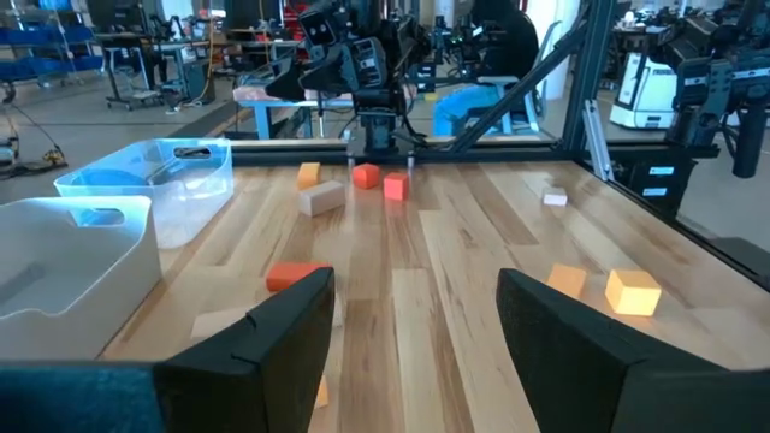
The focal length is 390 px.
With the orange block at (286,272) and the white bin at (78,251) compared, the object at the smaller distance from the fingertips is the orange block.
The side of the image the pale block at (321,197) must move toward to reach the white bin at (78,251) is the left.
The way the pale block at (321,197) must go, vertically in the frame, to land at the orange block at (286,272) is down.
